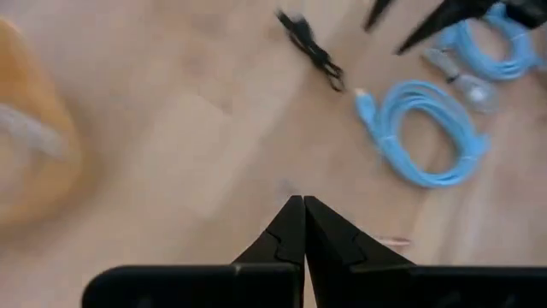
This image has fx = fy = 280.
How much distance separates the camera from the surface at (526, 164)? The estimated depth of the surface at (526, 164) from the camera is 0.379 m.
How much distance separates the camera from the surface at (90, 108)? The estimated depth of the surface at (90, 108) from the camera is 0.255 m.
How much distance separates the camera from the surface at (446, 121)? The estimated depth of the surface at (446, 121) from the camera is 0.346 m.
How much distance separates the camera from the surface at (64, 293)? The estimated depth of the surface at (64, 293) from the camera is 0.217 m.
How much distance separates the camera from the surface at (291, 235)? The estimated depth of the surface at (291, 235) from the camera is 0.072 m.
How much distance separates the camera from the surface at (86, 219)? The estimated depth of the surface at (86, 219) from the camera is 0.233 m.
